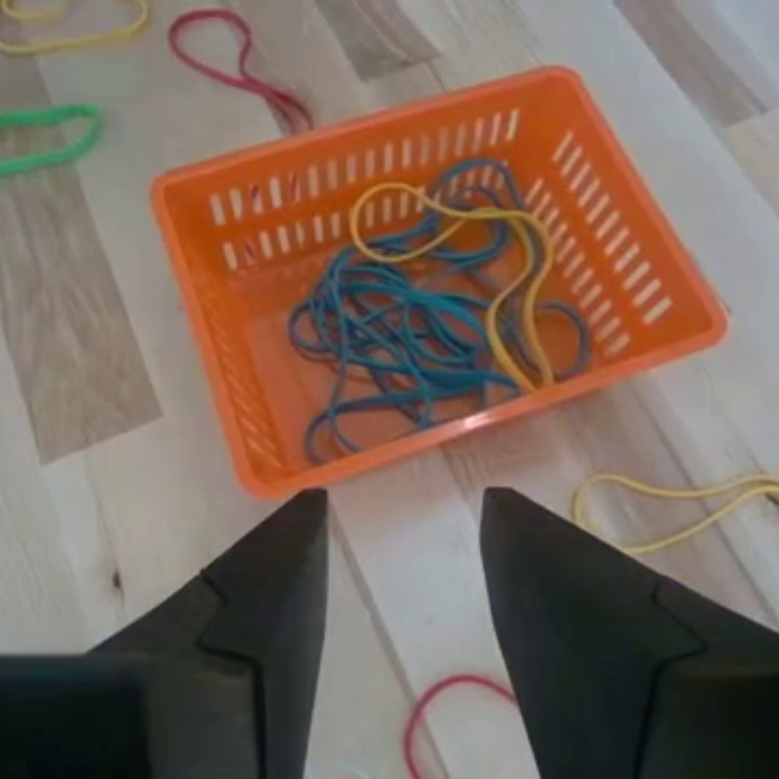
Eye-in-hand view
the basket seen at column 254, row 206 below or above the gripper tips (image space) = above
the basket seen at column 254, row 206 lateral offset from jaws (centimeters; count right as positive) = -4.2
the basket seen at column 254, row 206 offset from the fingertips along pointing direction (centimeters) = 16.0
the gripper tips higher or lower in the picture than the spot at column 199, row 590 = higher
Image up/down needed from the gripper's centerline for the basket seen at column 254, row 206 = up
